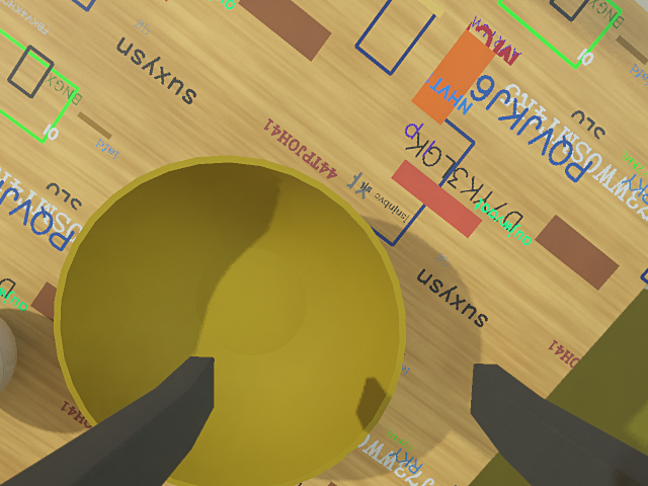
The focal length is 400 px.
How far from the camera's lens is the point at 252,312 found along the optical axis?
0.769 ft

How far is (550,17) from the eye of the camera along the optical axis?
21.7 cm

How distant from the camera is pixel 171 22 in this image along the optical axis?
218mm

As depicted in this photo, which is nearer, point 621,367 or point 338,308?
point 338,308

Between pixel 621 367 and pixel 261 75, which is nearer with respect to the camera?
pixel 261 75

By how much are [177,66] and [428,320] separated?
0.202 m

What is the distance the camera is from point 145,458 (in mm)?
89

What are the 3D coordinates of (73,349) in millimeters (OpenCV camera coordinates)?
(-117, 50, 188)

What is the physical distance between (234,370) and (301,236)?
0.293 feet

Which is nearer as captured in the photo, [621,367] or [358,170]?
[358,170]

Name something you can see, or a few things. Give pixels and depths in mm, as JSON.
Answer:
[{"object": "bowl", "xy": [242, 304], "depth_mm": 234}]

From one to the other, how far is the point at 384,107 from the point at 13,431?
0.971 feet

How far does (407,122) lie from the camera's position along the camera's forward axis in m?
0.224

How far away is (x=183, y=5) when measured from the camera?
0.217 m

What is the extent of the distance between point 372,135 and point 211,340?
150 mm

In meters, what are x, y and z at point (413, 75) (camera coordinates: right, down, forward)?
(0.049, -0.092, 0.221)

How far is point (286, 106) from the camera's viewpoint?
22.3 centimetres

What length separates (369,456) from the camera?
0.820 feet
